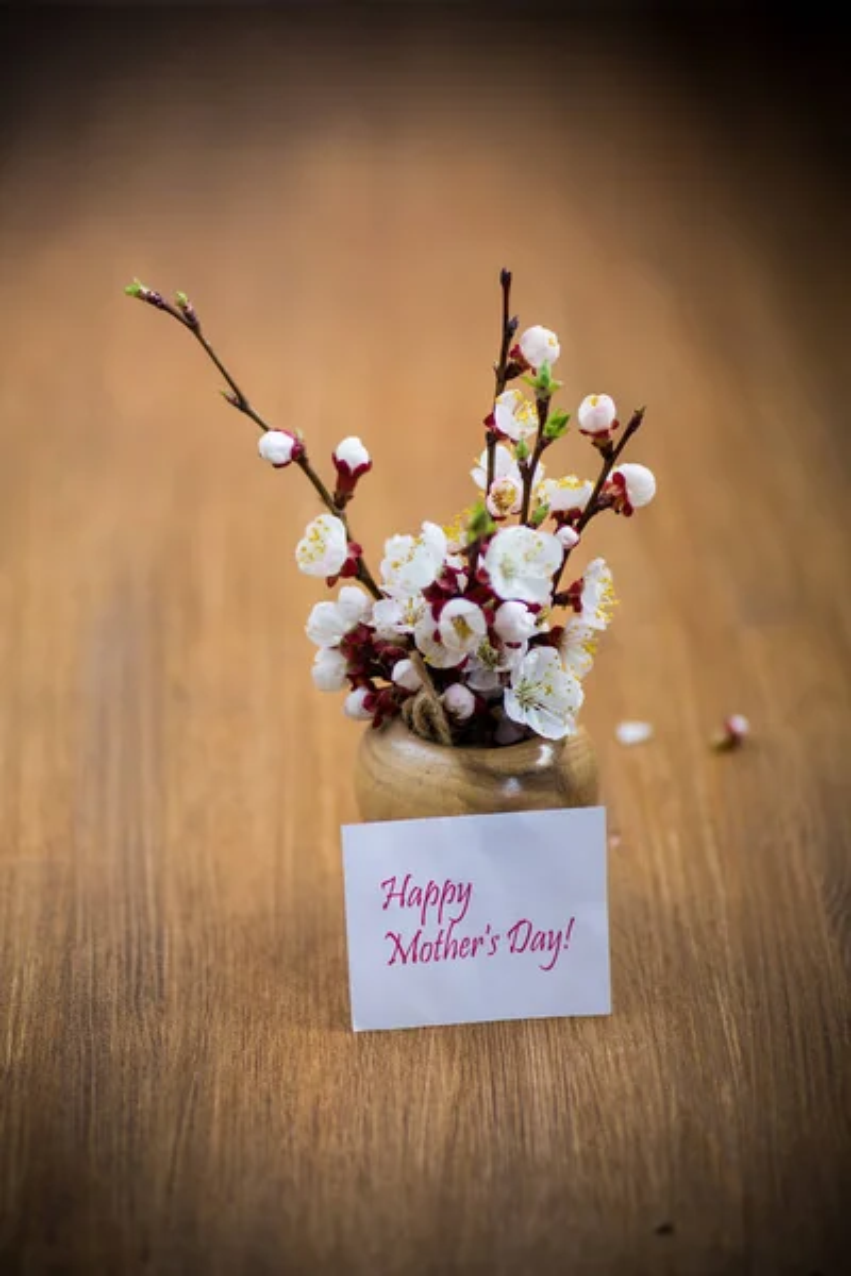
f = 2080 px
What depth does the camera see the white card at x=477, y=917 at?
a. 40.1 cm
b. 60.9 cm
b
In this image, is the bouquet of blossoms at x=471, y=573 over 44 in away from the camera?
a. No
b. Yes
a
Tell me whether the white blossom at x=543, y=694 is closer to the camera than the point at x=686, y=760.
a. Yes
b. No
a
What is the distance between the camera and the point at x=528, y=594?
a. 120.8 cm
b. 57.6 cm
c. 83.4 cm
b
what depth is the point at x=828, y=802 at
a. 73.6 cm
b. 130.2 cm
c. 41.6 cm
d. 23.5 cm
a
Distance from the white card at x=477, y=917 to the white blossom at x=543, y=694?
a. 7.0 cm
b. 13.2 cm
a
